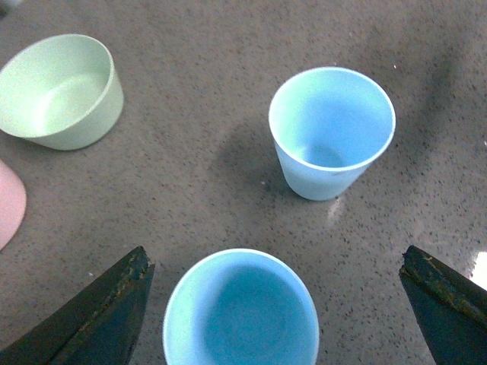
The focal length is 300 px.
From the tips of the fingers, how far is it to the green bowl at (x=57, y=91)? Report lengths in centimetres.
Answer:
roughly 33.2 centimetres
